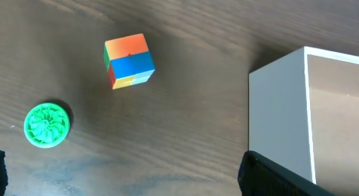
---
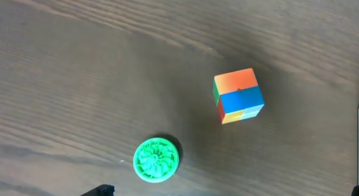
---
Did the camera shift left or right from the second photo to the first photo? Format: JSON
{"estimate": "right"}
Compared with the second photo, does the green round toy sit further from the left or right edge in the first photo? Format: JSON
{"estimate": "right"}
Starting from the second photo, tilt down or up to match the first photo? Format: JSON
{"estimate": "down"}
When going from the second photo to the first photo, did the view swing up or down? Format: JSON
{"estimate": "down"}
